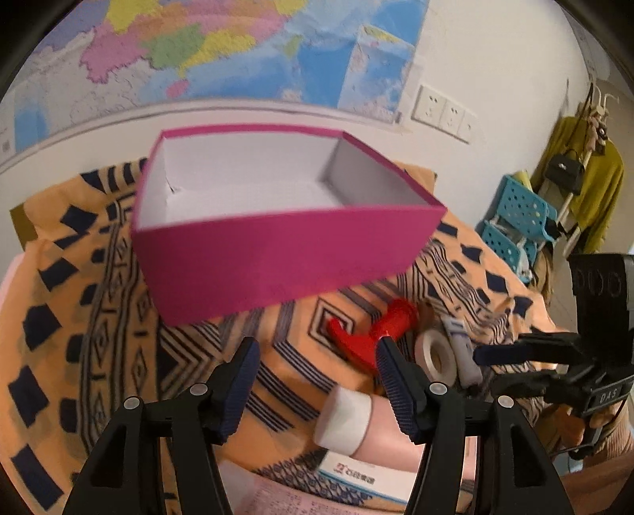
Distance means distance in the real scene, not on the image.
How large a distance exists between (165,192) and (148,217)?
0.16 metres

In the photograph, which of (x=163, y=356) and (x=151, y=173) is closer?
(x=163, y=356)

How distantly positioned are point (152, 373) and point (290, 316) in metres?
0.14

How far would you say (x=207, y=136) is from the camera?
27.5 centimetres

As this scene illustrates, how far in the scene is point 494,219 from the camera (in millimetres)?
779

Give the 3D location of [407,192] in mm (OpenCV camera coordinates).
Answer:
(114, -109, 282)

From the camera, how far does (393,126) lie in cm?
42.0

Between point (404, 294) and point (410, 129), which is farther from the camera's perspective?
point (410, 129)

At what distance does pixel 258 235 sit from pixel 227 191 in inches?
9.30

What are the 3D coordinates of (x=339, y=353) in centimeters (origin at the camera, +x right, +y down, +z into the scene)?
(1.9, 6.6, 20.8)

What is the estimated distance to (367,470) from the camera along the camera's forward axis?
0.12 metres

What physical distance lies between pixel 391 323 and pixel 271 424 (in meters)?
0.14

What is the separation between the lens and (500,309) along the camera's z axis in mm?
291

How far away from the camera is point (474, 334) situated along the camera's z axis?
253 mm

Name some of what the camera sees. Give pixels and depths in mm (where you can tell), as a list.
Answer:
- tape roll [436, 357]
- patterned orange cloth [99, 337]
- map [238, 48]
- white cap [357, 416]: 125 mm
- blue plastic rack [519, 222]: 671 mm
- pink box [277, 262]: 184 mm

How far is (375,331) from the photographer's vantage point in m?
0.21

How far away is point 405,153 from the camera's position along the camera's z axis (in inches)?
18.88

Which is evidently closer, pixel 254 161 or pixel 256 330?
pixel 256 330
